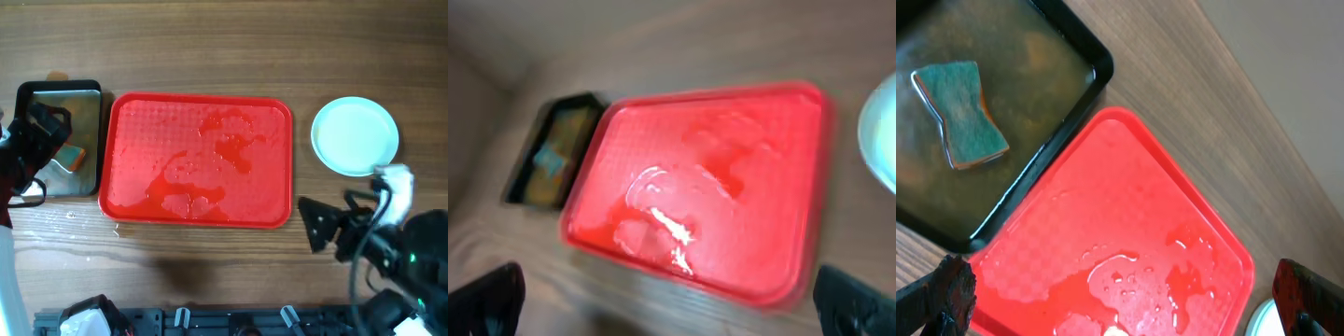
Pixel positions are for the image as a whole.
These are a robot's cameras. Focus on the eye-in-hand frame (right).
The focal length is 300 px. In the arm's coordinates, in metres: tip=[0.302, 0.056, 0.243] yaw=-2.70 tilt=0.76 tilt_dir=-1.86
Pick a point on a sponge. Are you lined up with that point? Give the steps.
Sponge: pixel (962, 114)
Going straight down, the gripper lands at: (987, 218)
Error right in the picture ≈ -0.029 m
Error up in the picture ≈ 0.097 m
Picture right, in the arm's axes = (cos(yaw), sin(yaw)) = (cos(-2.70), sin(-2.70)) = (-0.904, -0.427)
Picture up, in the arm's axes = (-sin(yaw), cos(yaw)) = (0.427, -0.904)
Move = error right × picture right + error up × picture up = -0.029 × (-0.904, -0.427) + 0.097 × (0.427, -0.904) = (0.068, -0.075) m
Goal = tip + move = (0.302, 0.056) + (0.068, -0.075) = (0.370, -0.019) m
Distance to move = √(0.068² + (-0.075)²) = 0.101 m
Lined up (within 0.02 m)? 0.101 ≥ 0.02, so no
